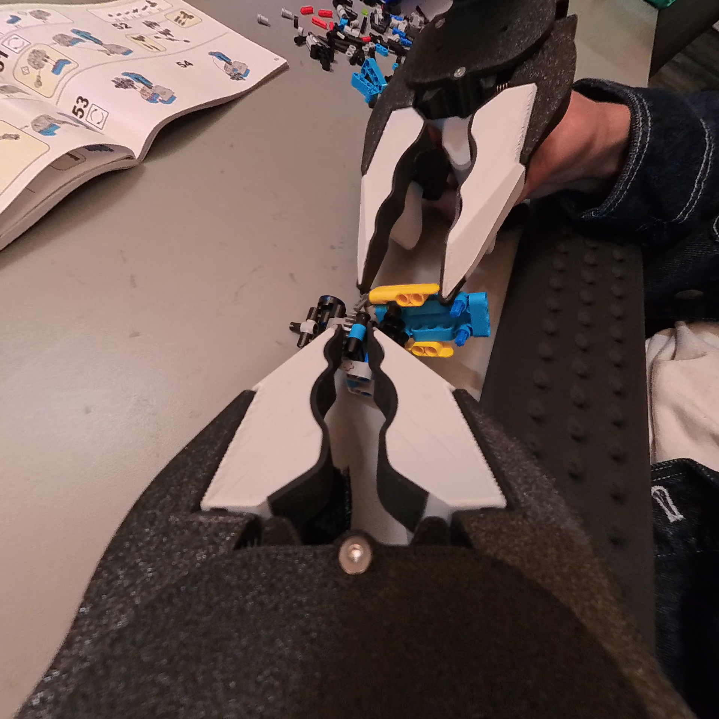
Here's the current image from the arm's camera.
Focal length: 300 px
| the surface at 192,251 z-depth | 7.0 inches. |
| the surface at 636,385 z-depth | 7.5 inches. |
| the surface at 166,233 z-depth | 7.0 inches. |
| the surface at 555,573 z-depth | 2.1 inches. |
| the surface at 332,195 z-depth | 8.9 inches. |
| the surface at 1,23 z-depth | 7.4 inches. |
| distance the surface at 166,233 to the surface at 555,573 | 8.8 inches. |
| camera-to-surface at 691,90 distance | 119.2 inches. |
